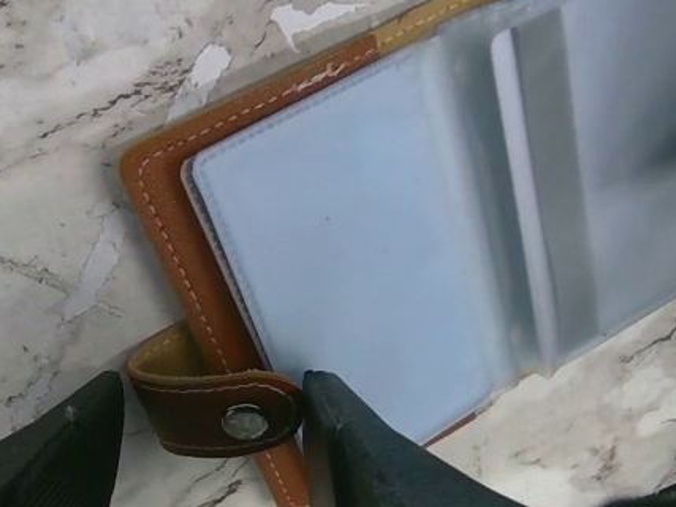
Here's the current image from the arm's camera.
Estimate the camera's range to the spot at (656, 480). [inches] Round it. ~10 inches.
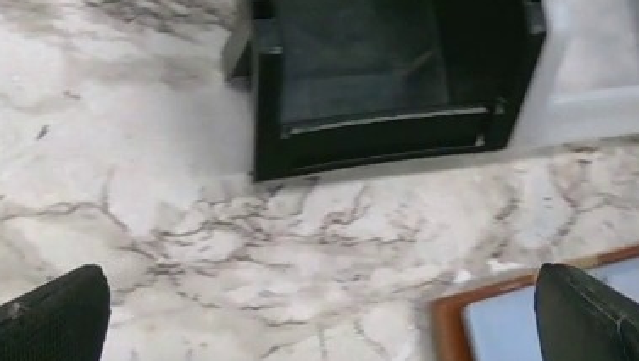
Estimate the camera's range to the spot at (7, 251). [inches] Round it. ~12 inches.
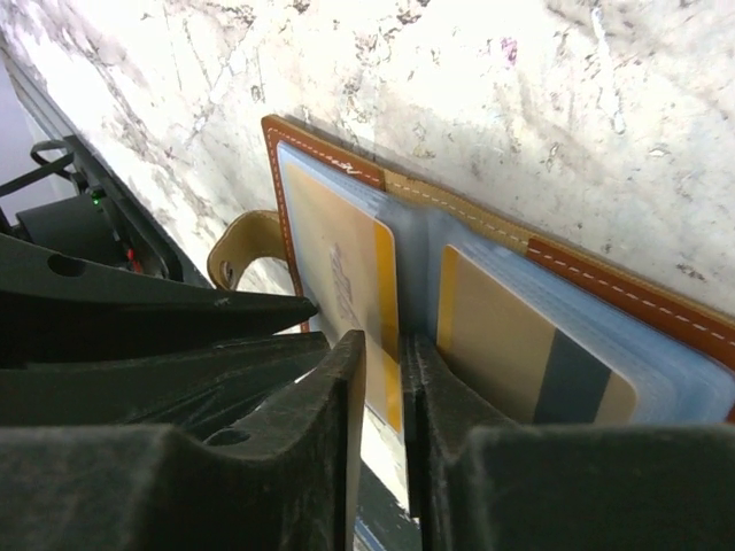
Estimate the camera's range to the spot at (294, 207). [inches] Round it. ~6 inches.
